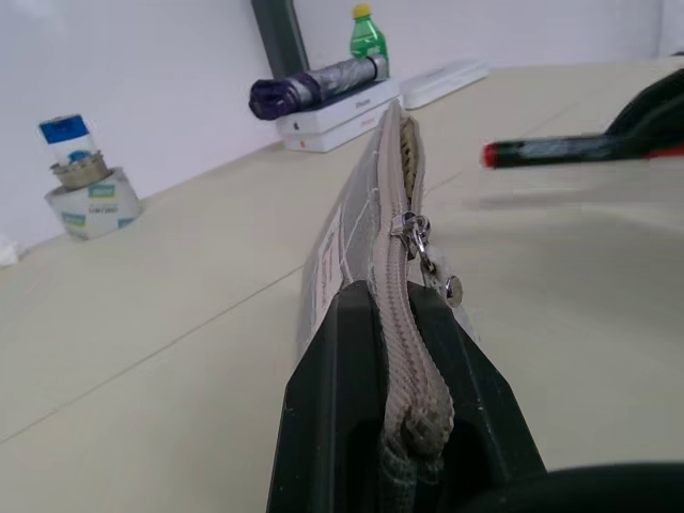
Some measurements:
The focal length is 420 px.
### How far away does the spot at 471,373 sit from the point where this was shot? Roughly is fine.
6 cm

### How far is the grid pouch at 359,230 from where the picture was taken? Roughly is fine.
12 cm

### Is the spot at 604,452 farther from the camera than the spot at 389,386, or is it the other way around?
The spot at 604,452

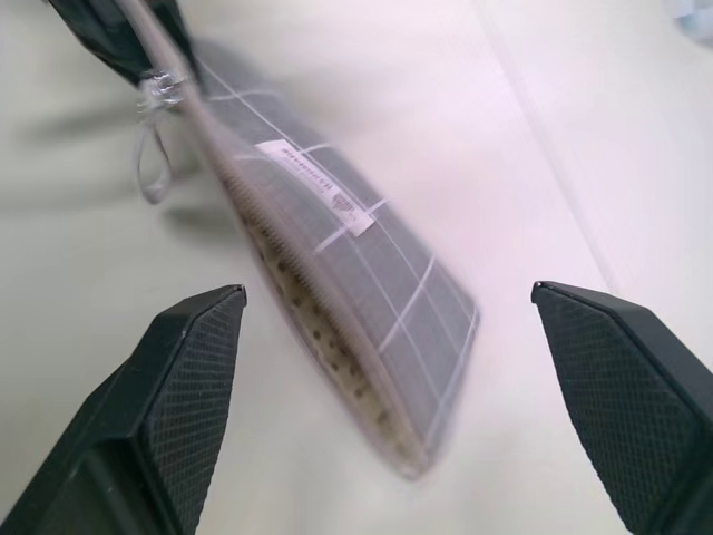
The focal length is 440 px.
### How far away does the spot at 538,109 sit from the point where this was shot? Roughly is fine.
35 cm

### How far is the spot at 146,369 from where the picture was taken? Roughly is fine.
6 cm

### Is the spot at 143,431 farther from the camera than the spot at 544,191, or is it the other way around?
The spot at 544,191

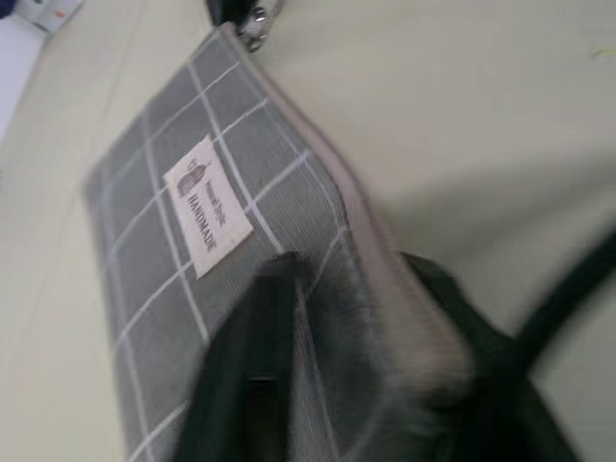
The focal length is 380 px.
### How far away does the spot at 391,191 sit from the point where this was shot? Roughly is fine.
11 cm

### How far is the spot at 292,159 from where the picture was taken? Roughly is fine.
12 cm

### Is the spot at 338,399 farther from the camera than the small white label at 204,205, or is it the other way around?
The small white label at 204,205

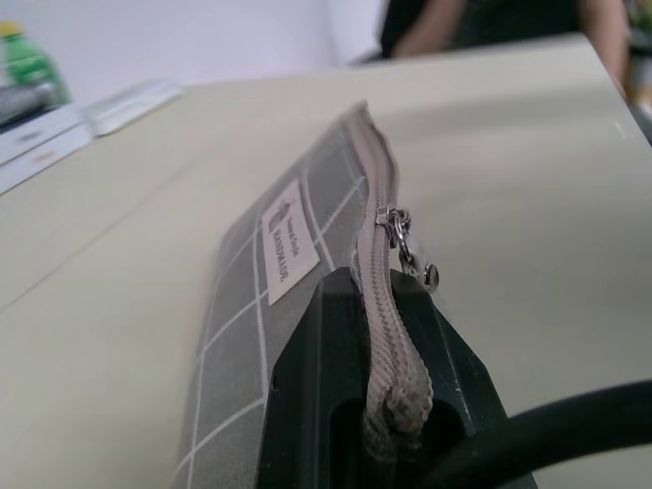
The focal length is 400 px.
### How far away does the spot at 440,328 sit from the point where this was shot? Roughly is fine.
7 cm

### How far is the spot at 253,347 from where the picture was taken? Roughly is fine.
14 cm

### Is the small white label at 287,241 farther from the camera than the spot at 201,452, or is it the other way around?
The small white label at 287,241

